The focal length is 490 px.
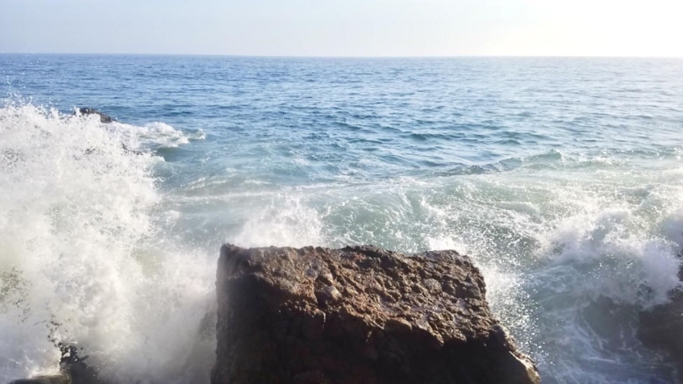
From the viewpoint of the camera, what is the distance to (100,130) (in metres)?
11.2

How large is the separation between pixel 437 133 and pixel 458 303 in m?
13.5

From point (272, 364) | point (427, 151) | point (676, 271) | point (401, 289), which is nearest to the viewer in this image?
point (272, 364)

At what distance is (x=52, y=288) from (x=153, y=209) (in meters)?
3.44

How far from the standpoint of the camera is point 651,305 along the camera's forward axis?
608 centimetres

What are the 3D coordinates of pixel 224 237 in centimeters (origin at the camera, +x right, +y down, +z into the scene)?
(-185, 71, 772)

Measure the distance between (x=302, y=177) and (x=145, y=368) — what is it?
22.2ft

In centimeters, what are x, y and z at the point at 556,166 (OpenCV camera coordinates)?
(530, -62, 1207)

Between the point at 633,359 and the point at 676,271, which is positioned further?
the point at 676,271

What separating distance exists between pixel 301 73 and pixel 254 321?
5026 centimetres

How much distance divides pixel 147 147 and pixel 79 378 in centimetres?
1015

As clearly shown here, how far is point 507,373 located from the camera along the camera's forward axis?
4102 millimetres

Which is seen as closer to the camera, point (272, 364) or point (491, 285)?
point (272, 364)

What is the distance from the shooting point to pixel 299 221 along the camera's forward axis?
318 inches

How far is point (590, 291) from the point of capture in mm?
6406

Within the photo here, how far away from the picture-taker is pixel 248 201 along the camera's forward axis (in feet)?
30.7

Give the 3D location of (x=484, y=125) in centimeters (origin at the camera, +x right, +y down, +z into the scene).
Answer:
(548, -253, 1875)

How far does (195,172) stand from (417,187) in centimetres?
511

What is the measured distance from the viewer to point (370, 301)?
14.0 ft

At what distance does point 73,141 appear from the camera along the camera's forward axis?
10.1 m

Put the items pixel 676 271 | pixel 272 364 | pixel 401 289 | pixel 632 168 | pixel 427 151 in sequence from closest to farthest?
pixel 272 364, pixel 401 289, pixel 676 271, pixel 632 168, pixel 427 151

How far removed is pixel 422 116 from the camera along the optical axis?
70.2ft
